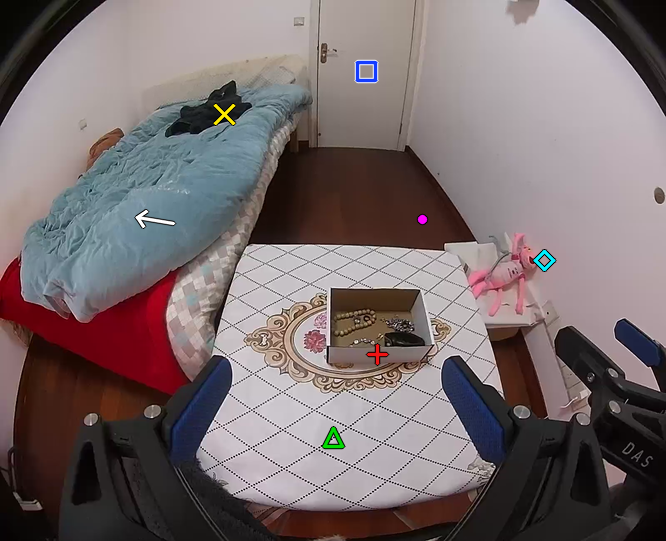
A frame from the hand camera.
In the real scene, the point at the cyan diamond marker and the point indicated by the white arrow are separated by 130 centimeters, point to point.
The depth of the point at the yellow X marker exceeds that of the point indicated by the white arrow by 74 centimeters.
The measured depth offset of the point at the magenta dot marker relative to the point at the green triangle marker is 114 centimeters.
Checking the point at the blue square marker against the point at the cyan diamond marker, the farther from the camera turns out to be the point at the blue square marker.
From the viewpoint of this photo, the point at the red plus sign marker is 42 centimeters away.
